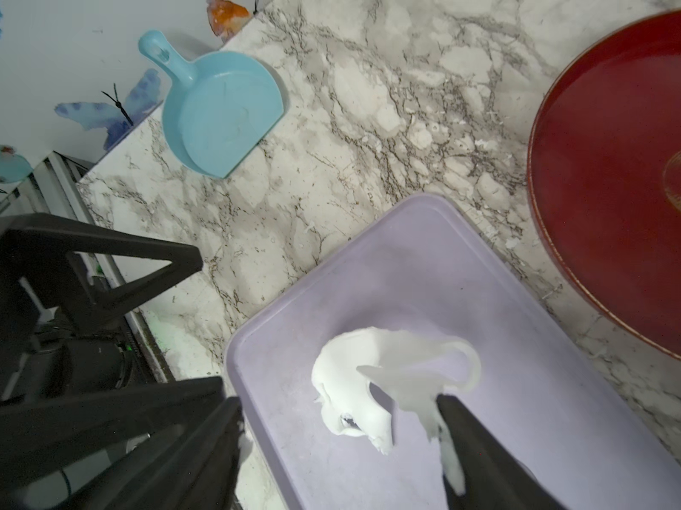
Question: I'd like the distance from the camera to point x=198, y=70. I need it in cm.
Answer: about 36.0 cm

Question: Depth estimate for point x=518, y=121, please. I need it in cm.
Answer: about 29.8 cm

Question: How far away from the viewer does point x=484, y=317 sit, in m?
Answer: about 0.261 m

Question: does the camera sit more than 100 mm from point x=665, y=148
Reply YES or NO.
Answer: YES

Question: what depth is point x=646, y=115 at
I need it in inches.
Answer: about 10.8 in

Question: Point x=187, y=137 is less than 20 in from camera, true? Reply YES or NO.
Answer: YES

